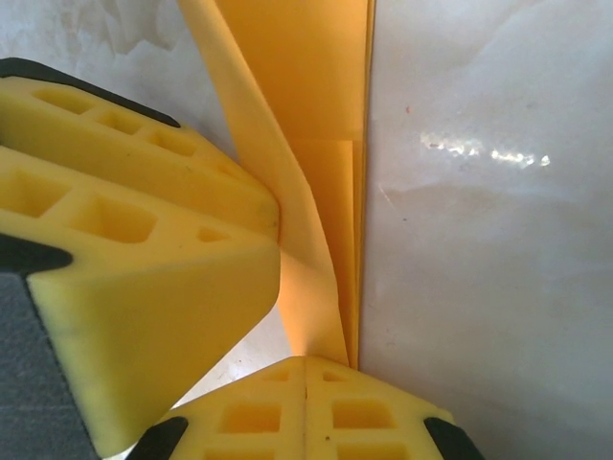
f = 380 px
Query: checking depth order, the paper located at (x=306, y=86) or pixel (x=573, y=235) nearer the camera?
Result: Pixel (x=573, y=235)
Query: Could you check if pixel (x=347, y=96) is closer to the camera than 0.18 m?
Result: Yes
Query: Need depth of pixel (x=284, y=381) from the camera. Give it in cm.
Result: 7.7 cm
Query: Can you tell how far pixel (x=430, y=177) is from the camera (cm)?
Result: 7.0 cm
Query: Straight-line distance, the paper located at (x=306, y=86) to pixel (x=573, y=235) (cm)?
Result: 5.7 cm
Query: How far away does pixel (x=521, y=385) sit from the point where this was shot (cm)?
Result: 6.5 cm
